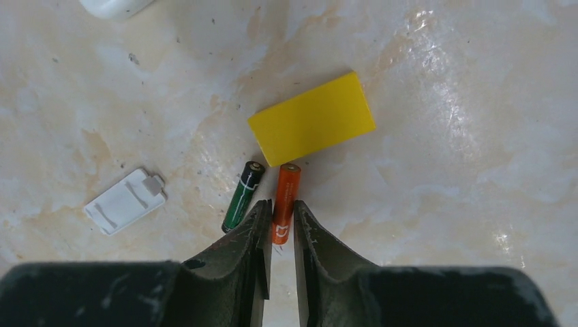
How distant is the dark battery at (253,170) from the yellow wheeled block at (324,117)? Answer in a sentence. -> The distance from the yellow wheeled block at (324,117) to the dark battery at (253,170) is 1.7 inches.
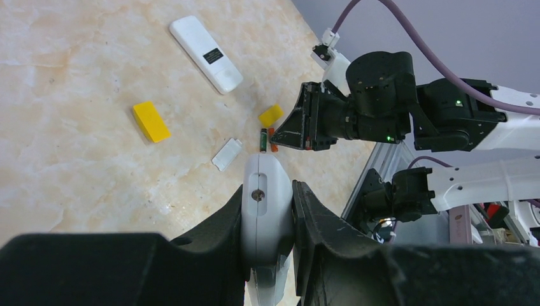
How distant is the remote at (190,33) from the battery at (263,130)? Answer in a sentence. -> The distance from the battery at (263,130) to the remote at (190,33) is 7.6 inches.
